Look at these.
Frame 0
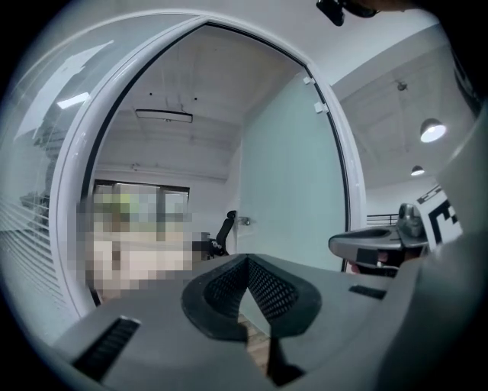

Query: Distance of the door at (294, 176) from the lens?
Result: 0.71 metres
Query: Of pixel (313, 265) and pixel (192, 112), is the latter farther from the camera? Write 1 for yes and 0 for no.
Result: 1
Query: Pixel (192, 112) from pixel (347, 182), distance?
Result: 3.29 metres
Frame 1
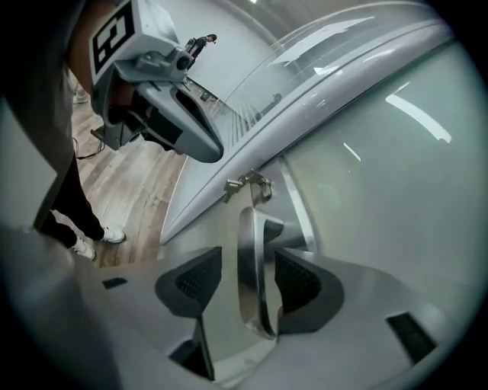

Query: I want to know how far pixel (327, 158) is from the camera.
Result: 0.14 metres
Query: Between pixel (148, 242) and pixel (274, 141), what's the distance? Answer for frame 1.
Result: 1.09 metres
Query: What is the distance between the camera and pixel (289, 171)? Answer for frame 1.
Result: 0.18 metres
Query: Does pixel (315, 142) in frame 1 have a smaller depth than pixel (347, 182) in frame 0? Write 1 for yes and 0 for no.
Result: 1
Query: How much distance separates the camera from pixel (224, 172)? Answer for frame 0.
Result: 3.59 metres
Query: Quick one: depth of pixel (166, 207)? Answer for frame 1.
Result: 0.94 metres
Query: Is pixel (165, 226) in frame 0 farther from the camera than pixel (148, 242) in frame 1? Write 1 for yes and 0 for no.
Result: 1
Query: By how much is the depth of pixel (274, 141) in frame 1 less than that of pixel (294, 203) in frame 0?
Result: 0.50 metres
